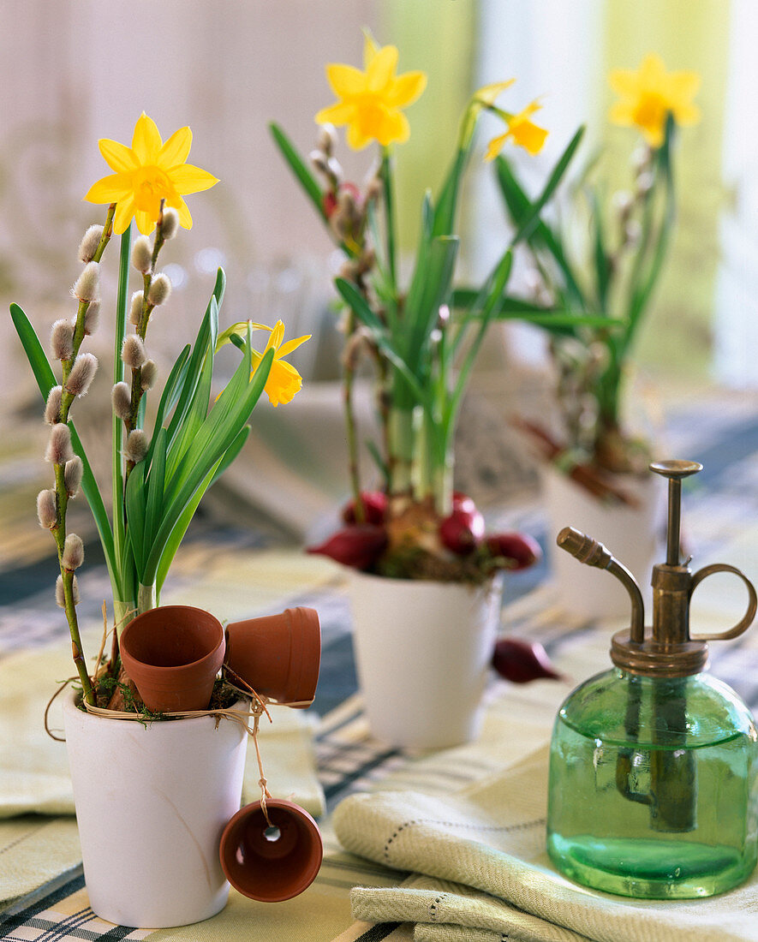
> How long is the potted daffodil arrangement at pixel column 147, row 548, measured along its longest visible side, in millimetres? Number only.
331
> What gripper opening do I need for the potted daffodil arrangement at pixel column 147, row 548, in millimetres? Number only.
111
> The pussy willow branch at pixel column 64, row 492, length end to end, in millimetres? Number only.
203
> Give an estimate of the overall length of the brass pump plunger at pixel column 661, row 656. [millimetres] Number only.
154
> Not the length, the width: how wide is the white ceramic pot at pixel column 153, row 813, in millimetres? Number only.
84
